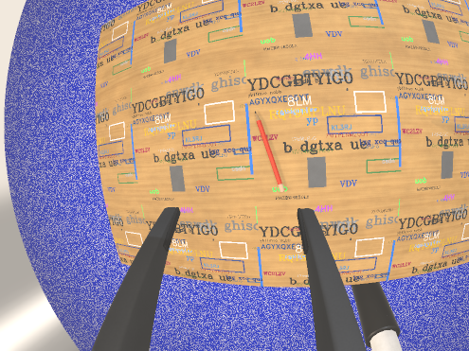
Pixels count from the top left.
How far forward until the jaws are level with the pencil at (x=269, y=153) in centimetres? 22.5 centimeters
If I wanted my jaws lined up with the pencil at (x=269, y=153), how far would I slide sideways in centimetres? 3.1 centimeters to the right
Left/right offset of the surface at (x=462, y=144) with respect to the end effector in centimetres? 39.8 centimeters to the right
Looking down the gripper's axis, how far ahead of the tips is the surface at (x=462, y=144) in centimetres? 17.8 centimeters
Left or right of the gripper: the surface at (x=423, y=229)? right
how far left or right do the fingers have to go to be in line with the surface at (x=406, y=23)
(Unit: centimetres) 28.7 centimeters to the right
